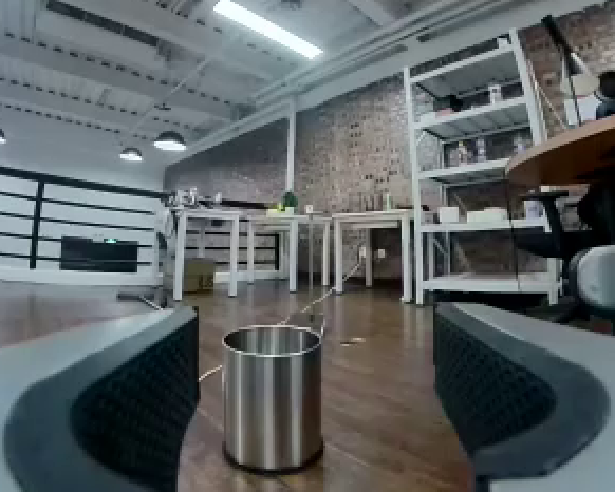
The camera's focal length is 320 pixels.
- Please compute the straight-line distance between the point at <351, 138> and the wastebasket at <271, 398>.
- 3.47 m
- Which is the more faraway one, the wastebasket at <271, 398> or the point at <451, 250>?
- the point at <451, 250>
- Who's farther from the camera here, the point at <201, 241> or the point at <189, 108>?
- the point at <189, 108>
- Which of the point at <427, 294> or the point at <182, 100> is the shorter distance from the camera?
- the point at <427, 294>
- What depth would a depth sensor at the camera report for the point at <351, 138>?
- 3.70 m
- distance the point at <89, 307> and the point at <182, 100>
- 4.10 m
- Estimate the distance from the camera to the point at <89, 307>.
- 2.02 m
